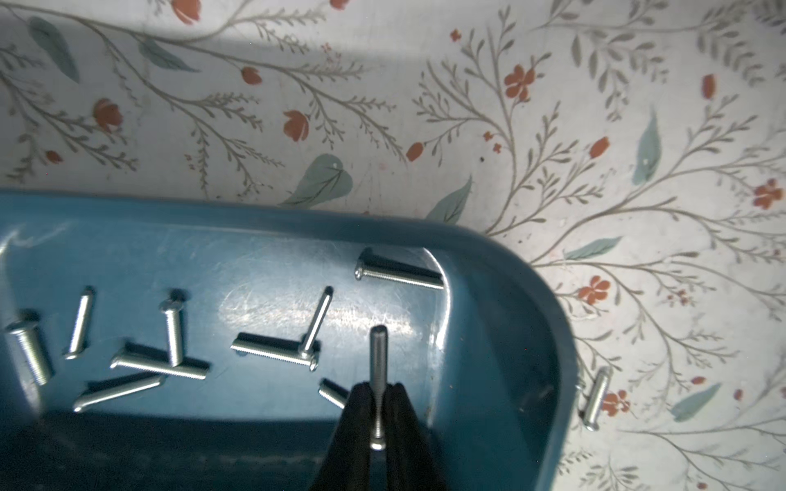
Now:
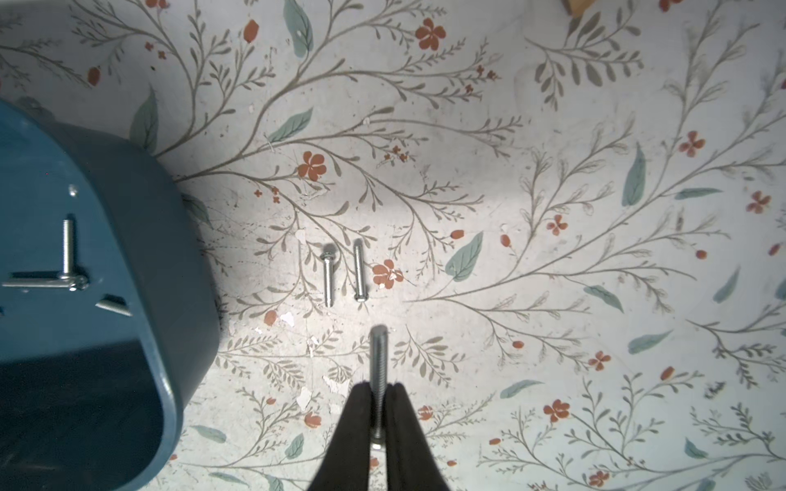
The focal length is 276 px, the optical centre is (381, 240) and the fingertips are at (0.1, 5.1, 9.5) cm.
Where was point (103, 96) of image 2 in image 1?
[415, 174]
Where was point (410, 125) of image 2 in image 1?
[706, 273]
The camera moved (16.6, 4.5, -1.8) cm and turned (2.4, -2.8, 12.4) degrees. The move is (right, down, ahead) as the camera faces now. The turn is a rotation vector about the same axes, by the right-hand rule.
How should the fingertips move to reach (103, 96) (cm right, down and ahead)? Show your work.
In image 1: (415, 174)
Lens distortion: small
Without the rotation = (415, 174) rotated by (-2.4, 2.8, -12.4) degrees = (415, 179)
Shift in x = 415 - 103 = 312 px
Pixels from centre = 415 - 381 = 34 px
Depth = (focal length * move right - pixels from centre * move ahead) / shift = (276 * 16.6 - 34 * (-1.8)) / 312 = (4581.6 - (-61.2)) / 312 = 4642.8 / 312 = 14.9 cm
Right of the camera ~ -15.1 cm
Down from the camera ~ -7.3 cm
From the fingertips = (right, down, depth) - fingertips = (-15.1, -7.3, 14.9) - (0.1, 5.1, 9.5) = (-15.2, -12.4, 5.4) cm
If I closed now, would that point be between the fingertips? no
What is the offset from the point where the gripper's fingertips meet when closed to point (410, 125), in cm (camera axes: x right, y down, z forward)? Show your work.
In image 1: (706, 273)
Lens distortion: small
Without the rotation = (706, 273) rotated by (-2.4, 2.8, -12.4) degrees = (741, 210)
Shift in x = 741 - 410 = 331 px
Pixels from centre = 741 - 381 = 360 px
Depth = (focal length * move right - pixels from centre * move ahead) / shift = (276 * 16.6 - 360 * (-1.8)) / 331 = (4581.6 - (-648)) / 331 = 5229.6 / 331 = 15.8 cm
Right of the camera ~ 1.7 cm
Down from the camera ~ -6.1 cm
From the fingertips = (right, down, depth) - fingertips = (1.7, -6.1, 15.8) - (0.1, 5.1, 9.5) = (1.6, -11.2, 6.3) cm
If I closed now, would that point be between the fingertips? no
